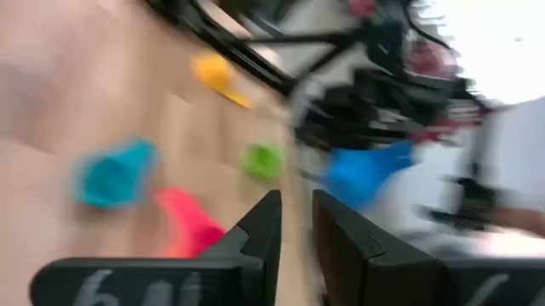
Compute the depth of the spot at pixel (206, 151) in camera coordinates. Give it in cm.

47.4 cm.

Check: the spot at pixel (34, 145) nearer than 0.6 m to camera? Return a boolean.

True

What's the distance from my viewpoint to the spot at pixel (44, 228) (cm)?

27.3 cm.

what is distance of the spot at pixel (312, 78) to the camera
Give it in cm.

73.2 cm.

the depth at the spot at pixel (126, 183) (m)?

0.335 m.

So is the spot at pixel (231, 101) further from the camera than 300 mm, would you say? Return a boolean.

True

